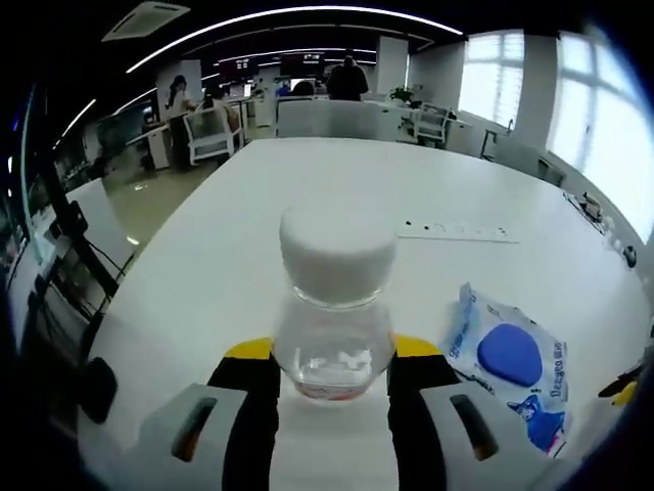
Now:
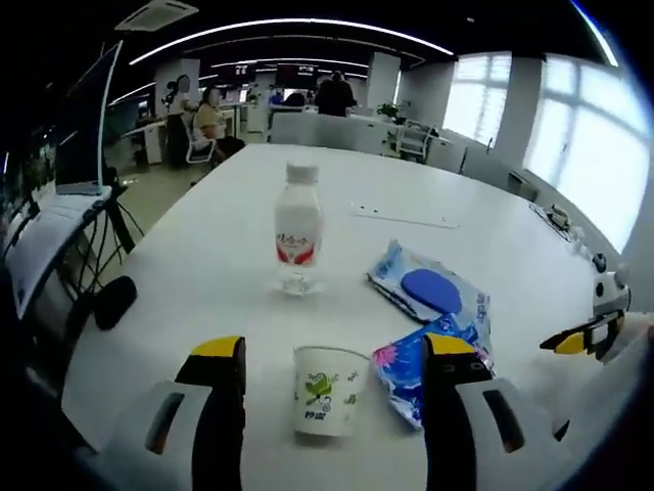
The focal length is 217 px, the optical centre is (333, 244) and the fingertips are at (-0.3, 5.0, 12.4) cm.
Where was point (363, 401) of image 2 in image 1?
out of view
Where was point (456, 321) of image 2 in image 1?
[540, 403]
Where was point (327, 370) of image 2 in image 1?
out of view
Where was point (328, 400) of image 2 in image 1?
out of view
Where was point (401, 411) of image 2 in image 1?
out of view
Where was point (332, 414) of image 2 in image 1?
out of view
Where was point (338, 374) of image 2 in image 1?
out of view
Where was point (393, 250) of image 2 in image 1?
[467, 301]
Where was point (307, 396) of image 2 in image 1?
out of view
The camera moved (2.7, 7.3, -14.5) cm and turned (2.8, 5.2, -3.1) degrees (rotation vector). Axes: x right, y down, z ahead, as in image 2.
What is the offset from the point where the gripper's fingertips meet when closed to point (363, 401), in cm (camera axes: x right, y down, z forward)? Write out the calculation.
Match in image 1: out of view, so can't triangulate
Estimated depth: about 18.5 cm
Right of the camera: about 3.2 cm
Down from the camera: about 16.8 cm
Offset = (right, down, depth) - fingertips = (3.2, 16.8, 18.5) - (-0.3, 5.0, 12.4) = (3.5, 11.8, 6.1) cm
Between the fingers? no
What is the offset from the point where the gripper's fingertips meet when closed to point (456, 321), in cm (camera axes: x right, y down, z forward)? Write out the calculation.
Match in image 1: (540, 403)
Lens distortion: too large to triangulate
Estimated depth: about 24.2 cm
Right of the camera: about 16.4 cm
Down from the camera: about 10.4 cm
Offset = (right, down, depth) - fingertips = (16.4, 10.4, 24.2) - (-0.3, 5.0, 12.4) = (16.7, 5.4, 11.8) cm
Between the fingers? no
